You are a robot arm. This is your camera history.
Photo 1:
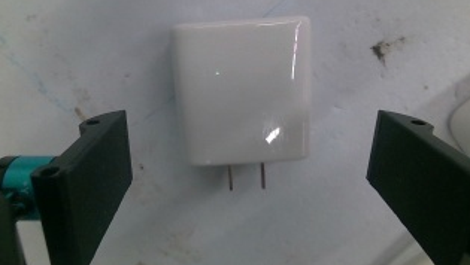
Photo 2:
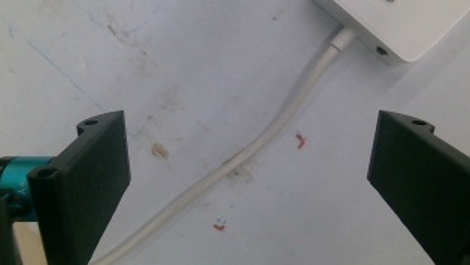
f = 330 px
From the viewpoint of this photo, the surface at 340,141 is 9.6 inches away.
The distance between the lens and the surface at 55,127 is 10.7 inches.
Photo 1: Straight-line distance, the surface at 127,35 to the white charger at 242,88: 2.0 inches.
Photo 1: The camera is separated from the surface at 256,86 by 4.5 inches.
